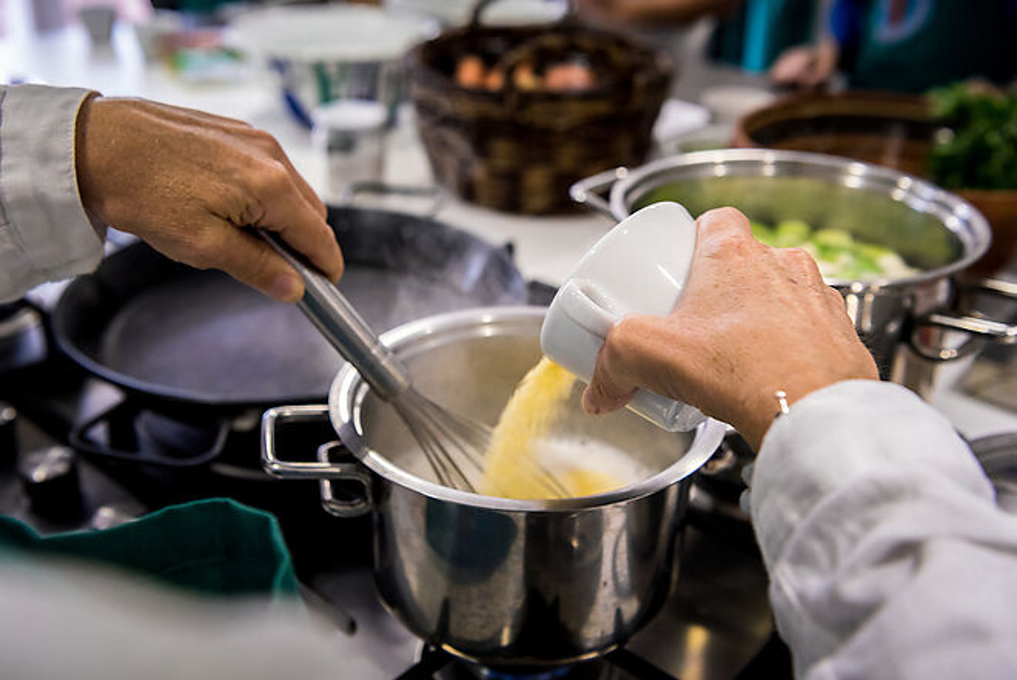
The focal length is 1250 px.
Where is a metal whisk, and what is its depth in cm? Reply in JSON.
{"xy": [396, 387], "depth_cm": 67.6}
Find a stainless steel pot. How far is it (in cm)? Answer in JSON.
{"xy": [487, 538], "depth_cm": 59.7}
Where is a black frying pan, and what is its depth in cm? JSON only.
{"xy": [256, 332], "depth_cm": 91.3}
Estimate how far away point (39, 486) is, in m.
0.780
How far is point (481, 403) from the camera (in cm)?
77.7
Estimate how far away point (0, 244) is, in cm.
66.7
